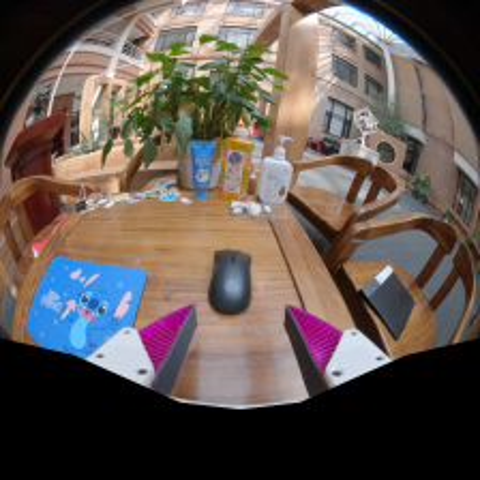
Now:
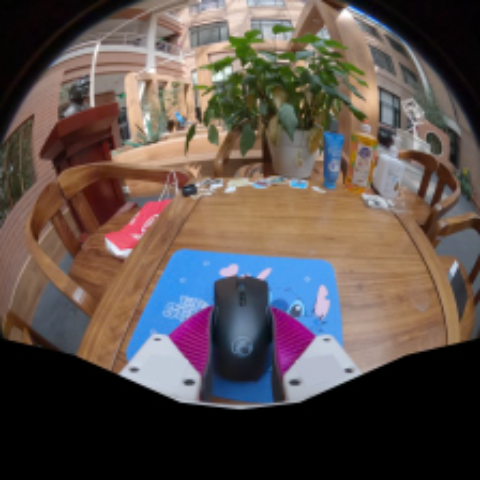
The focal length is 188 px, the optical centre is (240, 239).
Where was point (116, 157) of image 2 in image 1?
[58, 166]
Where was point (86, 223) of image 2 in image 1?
[25, 233]
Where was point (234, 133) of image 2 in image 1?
[145, 146]
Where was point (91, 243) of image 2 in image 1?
[27, 251]
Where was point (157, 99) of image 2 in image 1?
[108, 104]
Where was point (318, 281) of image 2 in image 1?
[127, 288]
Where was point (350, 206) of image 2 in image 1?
[209, 216]
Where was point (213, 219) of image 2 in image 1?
[84, 232]
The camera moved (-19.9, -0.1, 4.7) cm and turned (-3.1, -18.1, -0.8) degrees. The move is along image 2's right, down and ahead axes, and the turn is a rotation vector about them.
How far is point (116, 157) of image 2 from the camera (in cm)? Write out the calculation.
Match in image 1: (58, 166)
Lens distortion: too large to triangulate
Depth by eye ≈ 198.2 cm
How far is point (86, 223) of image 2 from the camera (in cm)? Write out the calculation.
Match in image 1: (25, 233)
Lens distortion: too large to triangulate
Depth by eye ≈ 68.8 cm
